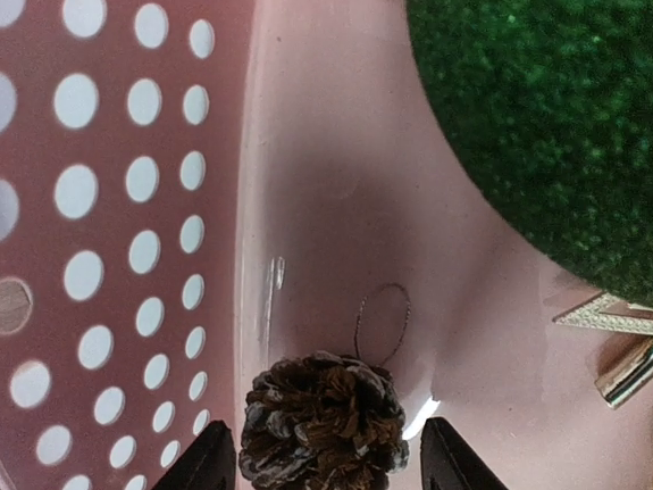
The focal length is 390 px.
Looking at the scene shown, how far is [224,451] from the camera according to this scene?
86mm

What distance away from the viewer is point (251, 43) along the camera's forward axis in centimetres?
9.0

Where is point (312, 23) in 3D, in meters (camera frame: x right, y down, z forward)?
(-0.003, -0.054, 0.085)

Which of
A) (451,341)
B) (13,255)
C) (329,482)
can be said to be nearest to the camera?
(13,255)

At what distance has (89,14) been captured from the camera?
0.156 feet

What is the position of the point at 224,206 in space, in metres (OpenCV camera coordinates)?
(-0.026, -0.010, 0.099)

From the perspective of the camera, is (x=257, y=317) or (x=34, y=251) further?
(x=257, y=317)

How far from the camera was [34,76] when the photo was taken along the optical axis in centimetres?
4.3

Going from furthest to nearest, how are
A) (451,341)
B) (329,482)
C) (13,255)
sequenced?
(451,341) > (329,482) > (13,255)

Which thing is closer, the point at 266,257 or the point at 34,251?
the point at 34,251

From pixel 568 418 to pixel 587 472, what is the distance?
0.029 m

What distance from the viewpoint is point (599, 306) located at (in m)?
0.080

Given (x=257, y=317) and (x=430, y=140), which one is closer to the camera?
(x=430, y=140)

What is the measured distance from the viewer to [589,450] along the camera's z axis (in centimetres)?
9.2

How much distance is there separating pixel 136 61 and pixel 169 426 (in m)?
0.088

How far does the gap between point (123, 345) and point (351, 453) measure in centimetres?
5.4

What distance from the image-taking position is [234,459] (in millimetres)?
94

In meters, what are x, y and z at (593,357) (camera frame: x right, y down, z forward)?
(0.071, 0.030, 0.085)

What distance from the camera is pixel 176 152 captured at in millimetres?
77

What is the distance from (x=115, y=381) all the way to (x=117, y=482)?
1.14 inches

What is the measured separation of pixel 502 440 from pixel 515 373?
25mm

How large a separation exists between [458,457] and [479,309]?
0.037 m

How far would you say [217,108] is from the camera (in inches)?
3.40
